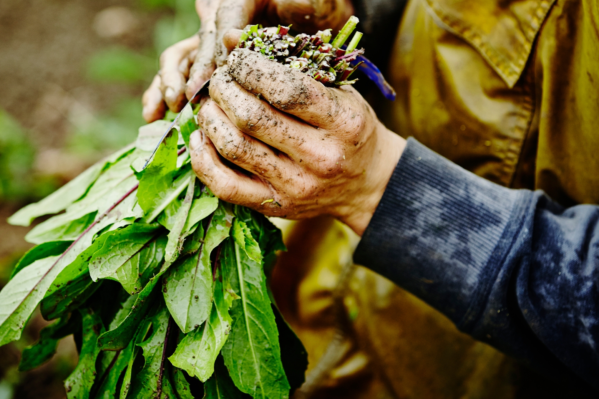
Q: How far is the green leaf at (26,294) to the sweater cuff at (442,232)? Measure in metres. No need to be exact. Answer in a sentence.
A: The 3D distance between the green leaf at (26,294) and the sweater cuff at (442,232) comes to 0.26m.
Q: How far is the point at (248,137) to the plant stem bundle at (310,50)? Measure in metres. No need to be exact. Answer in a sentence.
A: The 3D distance between the point at (248,137) and the plant stem bundle at (310,50) comes to 0.07m.
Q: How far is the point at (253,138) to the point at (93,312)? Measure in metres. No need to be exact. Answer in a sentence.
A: The 3D distance between the point at (253,138) and the point at (93,312) comes to 0.17m.
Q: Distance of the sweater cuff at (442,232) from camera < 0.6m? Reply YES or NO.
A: YES
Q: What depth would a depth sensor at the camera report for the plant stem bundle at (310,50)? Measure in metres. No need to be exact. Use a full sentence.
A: The distance from the camera to the plant stem bundle at (310,50) comes out to 0.36m.
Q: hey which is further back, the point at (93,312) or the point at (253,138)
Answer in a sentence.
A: Of the point at (93,312) and the point at (253,138), the more distant from the viewpoint is the point at (93,312).
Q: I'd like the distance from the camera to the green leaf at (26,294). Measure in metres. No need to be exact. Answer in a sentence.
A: In this image, the depth of the green leaf at (26,294) is roughly 0.36m.
